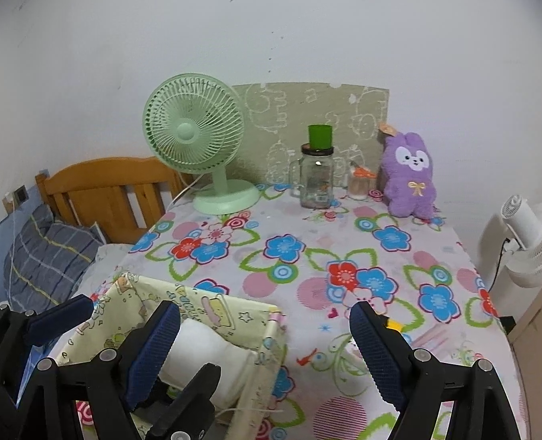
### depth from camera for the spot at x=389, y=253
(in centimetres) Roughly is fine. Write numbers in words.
forty-one centimetres

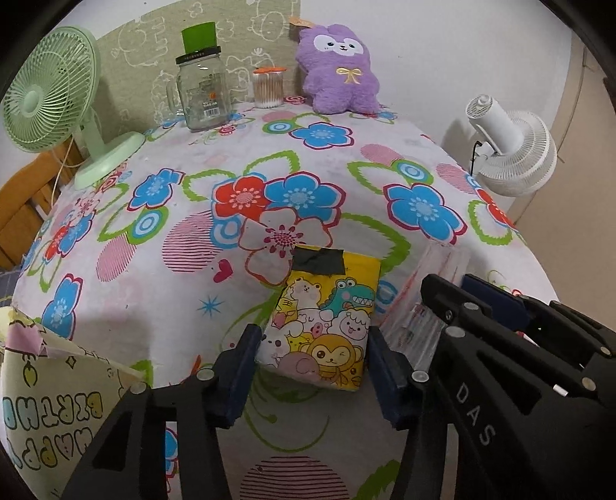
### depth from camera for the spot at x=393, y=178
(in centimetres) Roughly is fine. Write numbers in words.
twenty-two centimetres

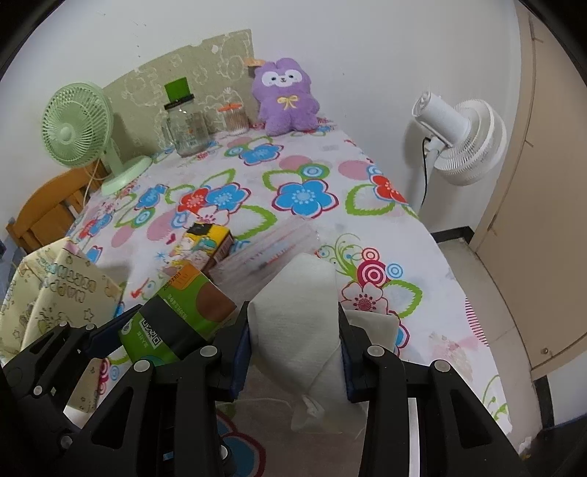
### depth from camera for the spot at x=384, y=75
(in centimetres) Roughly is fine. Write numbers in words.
forty-six centimetres

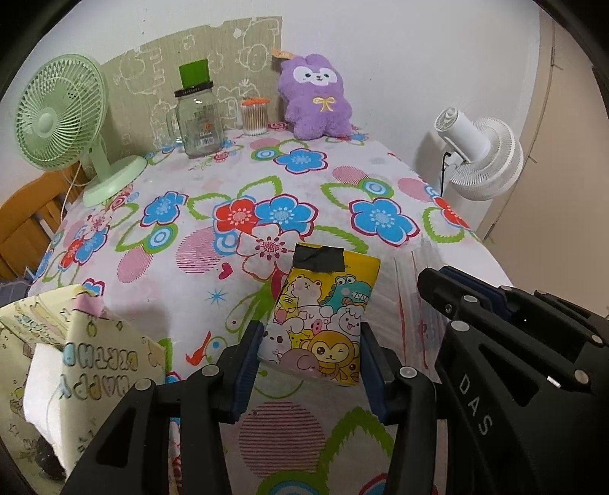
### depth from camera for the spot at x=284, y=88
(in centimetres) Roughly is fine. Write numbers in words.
thirty-seven centimetres

